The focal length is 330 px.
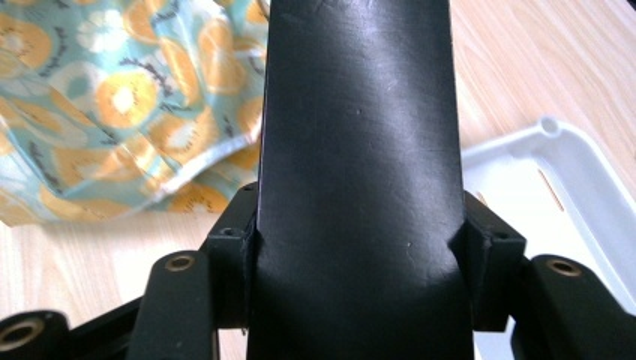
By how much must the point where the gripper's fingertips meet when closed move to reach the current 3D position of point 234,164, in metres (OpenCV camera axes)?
(-0.063, -0.017, 0.102)

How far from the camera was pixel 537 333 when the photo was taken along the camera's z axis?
62 mm

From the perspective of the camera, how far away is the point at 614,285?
225 millimetres

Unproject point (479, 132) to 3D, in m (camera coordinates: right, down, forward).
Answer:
(0.127, -0.037, 0.255)

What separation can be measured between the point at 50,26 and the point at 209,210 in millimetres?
192

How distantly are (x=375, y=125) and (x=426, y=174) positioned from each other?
0.70 inches

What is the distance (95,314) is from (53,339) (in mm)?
184

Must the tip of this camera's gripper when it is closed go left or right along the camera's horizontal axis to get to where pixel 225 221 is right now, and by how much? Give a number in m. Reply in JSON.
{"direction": "left", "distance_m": 0.031}

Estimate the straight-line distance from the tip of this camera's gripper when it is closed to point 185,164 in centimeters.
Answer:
11.2

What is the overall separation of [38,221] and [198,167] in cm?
11.0

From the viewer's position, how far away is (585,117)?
0.265 meters

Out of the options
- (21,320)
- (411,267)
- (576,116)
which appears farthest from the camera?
(576,116)

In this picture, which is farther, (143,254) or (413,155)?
(143,254)

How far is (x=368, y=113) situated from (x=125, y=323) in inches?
2.85

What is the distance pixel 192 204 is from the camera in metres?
0.217

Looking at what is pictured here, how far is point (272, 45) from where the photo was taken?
0.287 ft

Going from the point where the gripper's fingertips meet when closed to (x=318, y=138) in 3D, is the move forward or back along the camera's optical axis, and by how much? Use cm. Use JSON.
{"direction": "back", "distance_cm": 3.0}

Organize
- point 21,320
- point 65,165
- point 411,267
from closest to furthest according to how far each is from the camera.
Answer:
point 21,320 → point 411,267 → point 65,165

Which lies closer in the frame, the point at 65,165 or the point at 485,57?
the point at 65,165

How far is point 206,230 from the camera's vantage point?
22.0 centimetres

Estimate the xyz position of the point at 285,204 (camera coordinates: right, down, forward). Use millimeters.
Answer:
(-8, 6, 79)

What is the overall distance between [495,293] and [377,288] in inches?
1.03

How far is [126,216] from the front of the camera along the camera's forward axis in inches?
8.65

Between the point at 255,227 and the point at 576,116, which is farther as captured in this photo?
the point at 576,116

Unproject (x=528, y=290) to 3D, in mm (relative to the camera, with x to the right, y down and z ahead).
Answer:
(42, 22, 65)

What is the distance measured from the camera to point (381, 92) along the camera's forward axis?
0.281 ft

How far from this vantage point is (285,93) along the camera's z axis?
0.085 m
